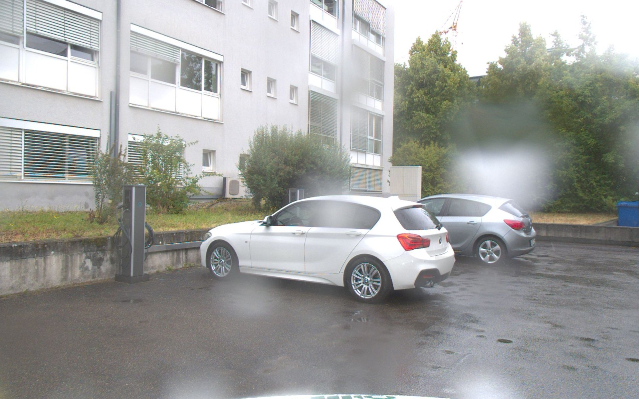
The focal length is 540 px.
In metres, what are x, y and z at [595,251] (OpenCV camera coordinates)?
(7.38, 1.44, 14.65)

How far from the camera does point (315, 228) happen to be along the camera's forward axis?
7.98 meters

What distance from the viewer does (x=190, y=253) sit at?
10176 mm

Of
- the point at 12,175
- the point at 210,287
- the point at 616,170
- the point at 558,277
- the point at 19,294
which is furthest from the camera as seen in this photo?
the point at 616,170

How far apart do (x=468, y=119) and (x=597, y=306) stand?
3290 cm

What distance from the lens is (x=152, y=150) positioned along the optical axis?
46.9ft

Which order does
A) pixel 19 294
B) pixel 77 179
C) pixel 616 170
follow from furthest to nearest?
1. pixel 616 170
2. pixel 77 179
3. pixel 19 294

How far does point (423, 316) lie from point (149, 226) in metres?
5.93

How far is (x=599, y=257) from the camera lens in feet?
43.7

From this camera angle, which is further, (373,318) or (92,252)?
(92,252)

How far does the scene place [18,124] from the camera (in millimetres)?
12747

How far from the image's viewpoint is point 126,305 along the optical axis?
273 inches

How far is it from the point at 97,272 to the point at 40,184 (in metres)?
6.19

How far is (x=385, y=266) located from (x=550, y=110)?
2001cm

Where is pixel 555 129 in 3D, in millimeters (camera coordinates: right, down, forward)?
(10399, -2888, 24231)

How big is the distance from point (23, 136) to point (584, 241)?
15290 millimetres

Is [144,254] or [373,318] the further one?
[144,254]

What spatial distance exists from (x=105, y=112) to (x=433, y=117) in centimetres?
2951

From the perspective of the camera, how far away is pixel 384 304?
7412mm

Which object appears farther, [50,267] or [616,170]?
[616,170]

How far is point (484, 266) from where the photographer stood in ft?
38.0

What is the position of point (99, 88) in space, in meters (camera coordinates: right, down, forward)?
(-6.24, -2.85, 14.85)

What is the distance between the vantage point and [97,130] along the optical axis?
48.3 feet
